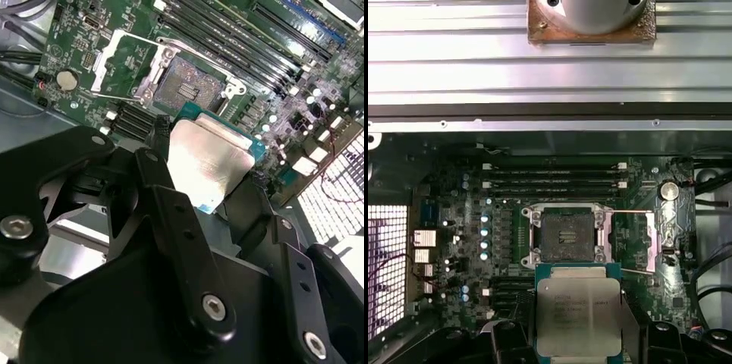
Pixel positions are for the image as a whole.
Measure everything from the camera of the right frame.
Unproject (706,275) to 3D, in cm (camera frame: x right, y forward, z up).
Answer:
(18.0, 33.6, -10.7)

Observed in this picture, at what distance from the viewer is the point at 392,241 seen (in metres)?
0.286

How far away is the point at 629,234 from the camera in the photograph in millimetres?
332

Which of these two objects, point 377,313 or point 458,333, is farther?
point 377,313

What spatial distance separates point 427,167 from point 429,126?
0.359 feet

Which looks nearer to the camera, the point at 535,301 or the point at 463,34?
the point at 535,301

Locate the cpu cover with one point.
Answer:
(652, 242)

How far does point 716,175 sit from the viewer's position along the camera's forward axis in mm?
347

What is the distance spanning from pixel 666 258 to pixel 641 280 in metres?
0.036

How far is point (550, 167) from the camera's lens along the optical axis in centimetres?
34.1

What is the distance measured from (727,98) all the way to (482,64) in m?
0.299

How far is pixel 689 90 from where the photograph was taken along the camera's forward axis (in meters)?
0.355

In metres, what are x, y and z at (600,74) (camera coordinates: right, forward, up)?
(0.062, 0.365, 0.132)

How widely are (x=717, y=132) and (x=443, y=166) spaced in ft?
0.921

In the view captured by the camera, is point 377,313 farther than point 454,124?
Yes

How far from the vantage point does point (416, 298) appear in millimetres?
320

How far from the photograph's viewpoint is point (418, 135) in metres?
0.227

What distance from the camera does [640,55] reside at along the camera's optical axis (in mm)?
364
